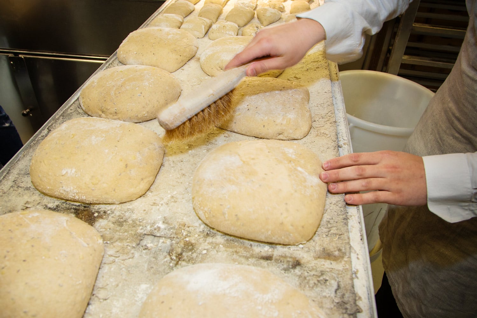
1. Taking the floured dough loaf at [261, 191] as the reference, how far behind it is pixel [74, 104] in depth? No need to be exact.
approximately 243 millimetres
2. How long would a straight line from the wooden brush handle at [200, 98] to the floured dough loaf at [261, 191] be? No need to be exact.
approximately 181 millimetres
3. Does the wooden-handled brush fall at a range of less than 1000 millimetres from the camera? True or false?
true
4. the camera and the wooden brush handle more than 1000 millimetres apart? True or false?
false
